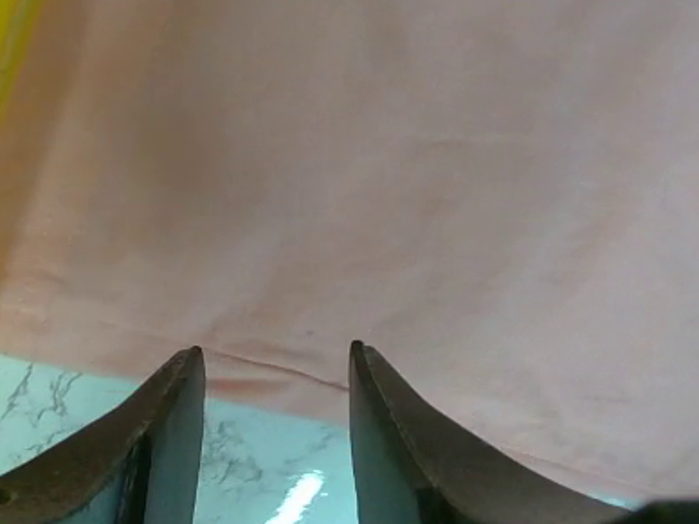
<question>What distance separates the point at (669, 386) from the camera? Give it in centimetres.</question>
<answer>24.4</answer>
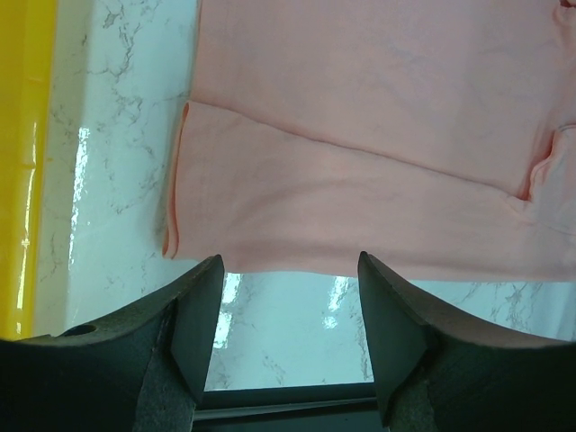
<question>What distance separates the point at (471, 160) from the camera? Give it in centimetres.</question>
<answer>38.5</answer>
